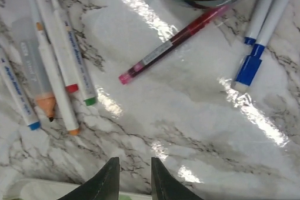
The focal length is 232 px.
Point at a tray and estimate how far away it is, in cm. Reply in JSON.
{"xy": [31, 187], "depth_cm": 28.7}
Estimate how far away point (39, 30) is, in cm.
21.3
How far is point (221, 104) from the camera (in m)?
0.21
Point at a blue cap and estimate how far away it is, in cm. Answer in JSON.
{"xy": [250, 66], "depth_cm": 18.9}
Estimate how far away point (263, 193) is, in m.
0.23
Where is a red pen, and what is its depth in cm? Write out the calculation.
Location: (172, 43)
Edge pixels: (120, 81), (221, 7)
Apparent size = sqrt((221 - 120)^2 + (81 - 7)^2) = 125 px
True size ≈ 10.7 cm
Distance from the camera = focal length * true size / apparent size = 232 * 10.7 / 125 = 19.9 cm
